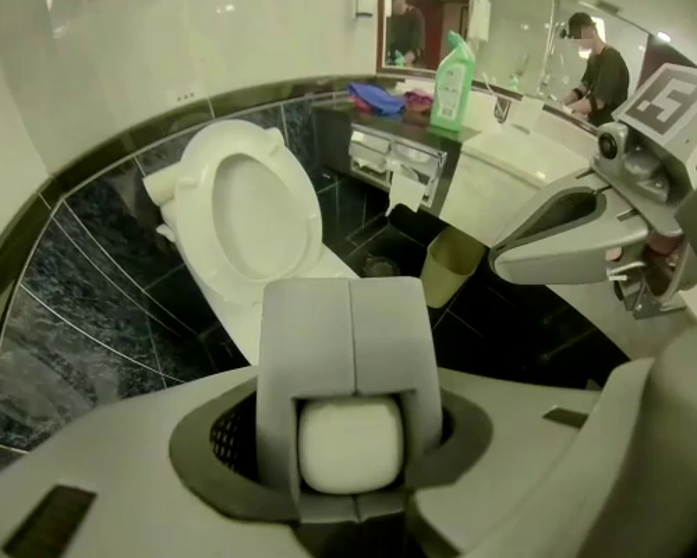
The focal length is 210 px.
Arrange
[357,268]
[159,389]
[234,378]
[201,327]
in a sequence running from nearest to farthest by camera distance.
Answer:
[234,378]
[159,389]
[201,327]
[357,268]

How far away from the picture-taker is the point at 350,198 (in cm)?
107.6

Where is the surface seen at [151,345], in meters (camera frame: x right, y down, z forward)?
(-0.530, 0.199, 0.433)

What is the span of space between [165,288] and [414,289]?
2.833 ft

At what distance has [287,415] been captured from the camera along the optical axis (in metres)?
0.074

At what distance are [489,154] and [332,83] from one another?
1.971 feet

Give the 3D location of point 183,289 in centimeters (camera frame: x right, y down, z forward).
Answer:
(-62.9, 5.5, 67.6)

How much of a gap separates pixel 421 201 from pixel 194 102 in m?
0.680

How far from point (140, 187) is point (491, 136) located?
97.5 cm

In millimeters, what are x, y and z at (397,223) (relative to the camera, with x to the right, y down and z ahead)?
(331, -360, 1352)

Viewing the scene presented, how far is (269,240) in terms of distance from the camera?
0.539 metres

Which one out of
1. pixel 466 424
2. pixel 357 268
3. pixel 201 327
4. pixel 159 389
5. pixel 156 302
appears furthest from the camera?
pixel 357 268

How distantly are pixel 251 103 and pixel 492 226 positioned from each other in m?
0.742

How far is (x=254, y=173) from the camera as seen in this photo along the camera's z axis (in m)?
0.415

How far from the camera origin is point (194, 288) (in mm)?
711

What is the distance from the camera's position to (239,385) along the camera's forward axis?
88 mm

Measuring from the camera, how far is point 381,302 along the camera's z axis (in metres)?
0.090

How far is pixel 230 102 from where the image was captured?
406 millimetres

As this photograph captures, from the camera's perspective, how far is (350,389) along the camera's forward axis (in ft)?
0.259

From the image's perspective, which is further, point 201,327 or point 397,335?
point 201,327

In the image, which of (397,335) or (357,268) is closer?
(397,335)

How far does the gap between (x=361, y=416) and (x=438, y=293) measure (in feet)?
3.039

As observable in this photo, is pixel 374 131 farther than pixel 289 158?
Yes
